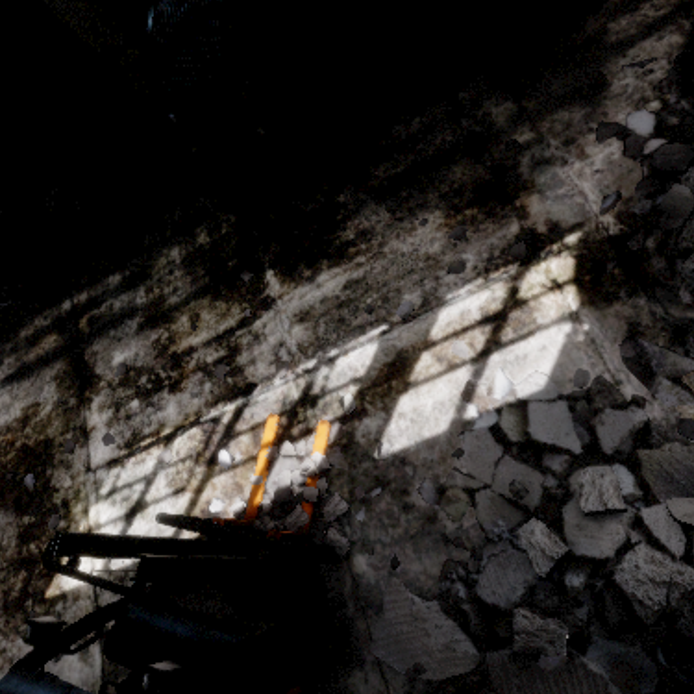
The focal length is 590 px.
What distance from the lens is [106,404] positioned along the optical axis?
7.12 m

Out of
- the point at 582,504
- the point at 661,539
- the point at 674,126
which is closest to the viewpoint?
the point at 661,539

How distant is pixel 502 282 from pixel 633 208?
133cm

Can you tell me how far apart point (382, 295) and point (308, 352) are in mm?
987

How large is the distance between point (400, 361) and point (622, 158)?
113 inches

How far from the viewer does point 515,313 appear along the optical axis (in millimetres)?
5544

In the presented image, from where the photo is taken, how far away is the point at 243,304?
680cm

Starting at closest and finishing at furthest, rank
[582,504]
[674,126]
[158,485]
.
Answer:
[582,504]
[674,126]
[158,485]

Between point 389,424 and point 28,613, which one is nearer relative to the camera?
point 389,424

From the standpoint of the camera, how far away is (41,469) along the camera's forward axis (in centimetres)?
719

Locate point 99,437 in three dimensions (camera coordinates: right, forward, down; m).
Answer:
(-2.95, 7.00, 1.05)

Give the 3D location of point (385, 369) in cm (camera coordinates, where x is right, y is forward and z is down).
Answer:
(37, 587, 20)

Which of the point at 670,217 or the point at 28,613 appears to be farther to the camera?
the point at 28,613

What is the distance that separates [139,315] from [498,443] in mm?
4639

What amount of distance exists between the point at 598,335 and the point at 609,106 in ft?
7.90

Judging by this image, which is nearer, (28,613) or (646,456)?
(646,456)

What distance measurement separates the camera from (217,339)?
6.79 m

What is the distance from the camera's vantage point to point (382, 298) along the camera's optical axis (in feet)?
20.1

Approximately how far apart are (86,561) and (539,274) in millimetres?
5624

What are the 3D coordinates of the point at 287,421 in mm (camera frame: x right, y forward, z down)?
(-617, 6109, 741)

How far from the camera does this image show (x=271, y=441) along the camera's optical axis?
239 inches

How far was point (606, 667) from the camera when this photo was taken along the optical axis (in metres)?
4.48

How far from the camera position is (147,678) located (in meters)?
3.56
